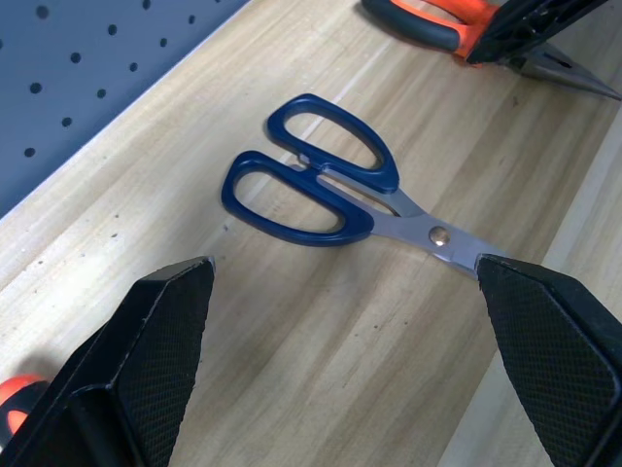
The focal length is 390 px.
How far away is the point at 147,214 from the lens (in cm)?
19.7

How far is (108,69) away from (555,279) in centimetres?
22.7

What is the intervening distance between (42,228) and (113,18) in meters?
0.11

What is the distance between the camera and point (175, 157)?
8.28 inches

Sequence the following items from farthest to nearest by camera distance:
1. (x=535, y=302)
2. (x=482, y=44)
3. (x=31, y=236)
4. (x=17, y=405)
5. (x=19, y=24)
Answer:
1. (x=482, y=44)
2. (x=31, y=236)
3. (x=19, y=24)
4. (x=17, y=405)
5. (x=535, y=302)

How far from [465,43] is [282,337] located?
0.665 ft

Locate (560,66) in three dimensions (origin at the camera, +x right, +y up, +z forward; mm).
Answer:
(149, 101, 224)

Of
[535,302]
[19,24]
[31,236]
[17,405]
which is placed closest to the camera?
[535,302]

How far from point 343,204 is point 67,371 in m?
0.15

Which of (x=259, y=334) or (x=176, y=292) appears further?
(x=259, y=334)

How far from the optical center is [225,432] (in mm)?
159

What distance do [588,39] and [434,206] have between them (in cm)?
16.7

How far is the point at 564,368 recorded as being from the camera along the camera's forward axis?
0.07 m

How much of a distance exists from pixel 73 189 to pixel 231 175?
0.285 ft

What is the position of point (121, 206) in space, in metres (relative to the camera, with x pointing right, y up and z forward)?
(-0.098, 0.015, 0.199)

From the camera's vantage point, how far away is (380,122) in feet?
0.72

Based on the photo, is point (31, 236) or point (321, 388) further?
point (31, 236)

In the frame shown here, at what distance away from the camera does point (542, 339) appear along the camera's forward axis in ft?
0.24

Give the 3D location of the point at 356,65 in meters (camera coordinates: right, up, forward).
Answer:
(0.029, 0.106, 0.237)

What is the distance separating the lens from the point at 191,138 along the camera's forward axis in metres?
0.21

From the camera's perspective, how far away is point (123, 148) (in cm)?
21.3

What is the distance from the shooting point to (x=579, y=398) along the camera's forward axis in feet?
0.20

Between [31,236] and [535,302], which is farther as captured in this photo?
[31,236]
